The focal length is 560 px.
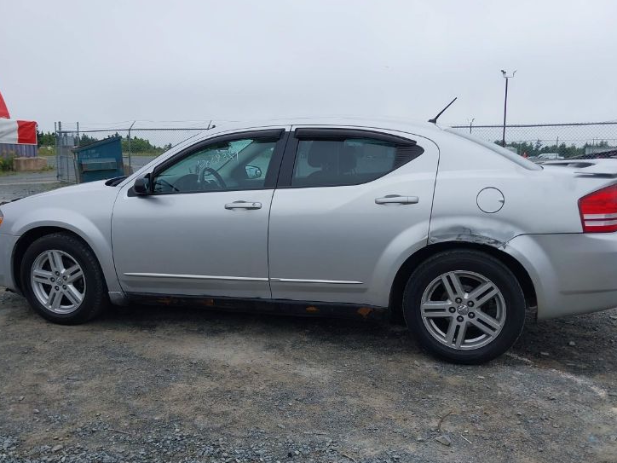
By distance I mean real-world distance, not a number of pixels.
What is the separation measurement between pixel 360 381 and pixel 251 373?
0.69m

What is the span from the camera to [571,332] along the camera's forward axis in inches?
171

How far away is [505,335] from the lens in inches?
139

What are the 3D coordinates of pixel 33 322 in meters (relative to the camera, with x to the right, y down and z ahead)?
(-2.22, 0.74, 4.45)

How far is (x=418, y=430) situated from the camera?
9.31ft

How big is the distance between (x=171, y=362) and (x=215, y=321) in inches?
35.5

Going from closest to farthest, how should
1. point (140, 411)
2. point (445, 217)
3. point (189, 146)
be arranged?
point (140, 411) < point (445, 217) < point (189, 146)

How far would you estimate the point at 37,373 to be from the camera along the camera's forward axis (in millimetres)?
3475

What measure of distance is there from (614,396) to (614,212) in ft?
3.59

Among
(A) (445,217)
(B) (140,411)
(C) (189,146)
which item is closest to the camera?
(B) (140,411)

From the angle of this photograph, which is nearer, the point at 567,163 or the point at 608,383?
the point at 608,383

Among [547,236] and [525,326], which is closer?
[547,236]

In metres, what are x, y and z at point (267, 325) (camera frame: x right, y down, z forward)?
(-0.33, 0.75, 4.45)

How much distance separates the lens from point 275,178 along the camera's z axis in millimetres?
3982

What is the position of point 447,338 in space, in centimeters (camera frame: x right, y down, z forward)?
(90, 70, 363)

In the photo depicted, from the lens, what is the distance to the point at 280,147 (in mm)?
4062

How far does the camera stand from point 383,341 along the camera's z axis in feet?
13.5

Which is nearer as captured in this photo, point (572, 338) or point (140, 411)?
point (140, 411)

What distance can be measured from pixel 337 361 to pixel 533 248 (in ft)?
4.73

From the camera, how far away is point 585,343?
413 cm

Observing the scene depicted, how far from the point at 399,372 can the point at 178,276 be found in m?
1.73

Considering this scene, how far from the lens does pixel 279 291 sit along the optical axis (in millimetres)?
3946

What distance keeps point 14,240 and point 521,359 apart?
155 inches
